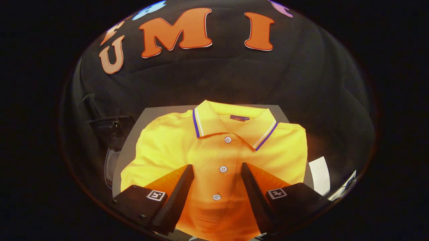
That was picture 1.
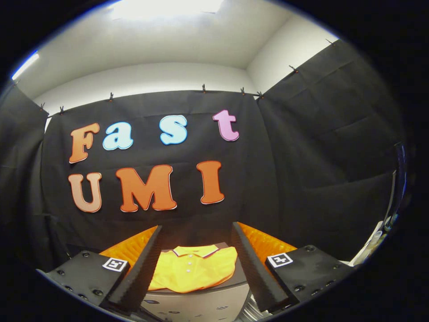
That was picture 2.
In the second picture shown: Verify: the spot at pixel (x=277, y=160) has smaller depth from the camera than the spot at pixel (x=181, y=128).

No.

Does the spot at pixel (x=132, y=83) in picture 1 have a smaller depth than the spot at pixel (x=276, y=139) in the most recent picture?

Yes.

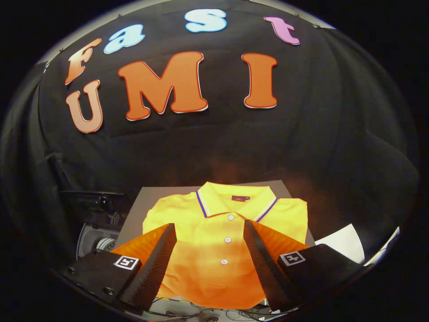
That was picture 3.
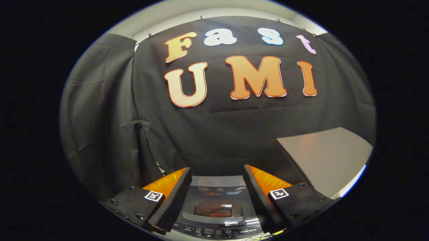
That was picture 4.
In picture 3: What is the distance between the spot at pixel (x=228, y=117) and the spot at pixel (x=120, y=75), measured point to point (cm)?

49.3

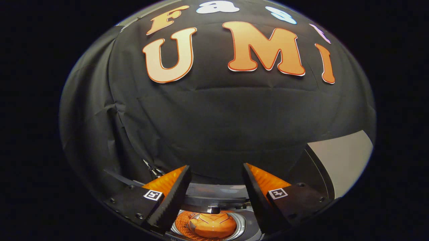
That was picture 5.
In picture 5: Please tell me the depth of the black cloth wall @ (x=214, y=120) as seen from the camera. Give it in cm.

50.2

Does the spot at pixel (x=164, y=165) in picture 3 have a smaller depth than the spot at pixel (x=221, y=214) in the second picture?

Yes.

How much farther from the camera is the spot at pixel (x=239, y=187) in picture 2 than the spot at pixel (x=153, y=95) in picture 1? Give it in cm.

43.2

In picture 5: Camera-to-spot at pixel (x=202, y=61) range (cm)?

39.0

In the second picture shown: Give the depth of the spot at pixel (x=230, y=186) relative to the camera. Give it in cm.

96.0

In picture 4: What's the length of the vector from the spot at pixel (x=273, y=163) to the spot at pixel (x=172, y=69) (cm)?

110.8

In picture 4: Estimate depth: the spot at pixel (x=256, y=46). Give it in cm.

53.2

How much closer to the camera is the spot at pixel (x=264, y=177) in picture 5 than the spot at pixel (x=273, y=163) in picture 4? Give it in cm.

57.0

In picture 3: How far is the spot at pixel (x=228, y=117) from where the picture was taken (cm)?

52.2

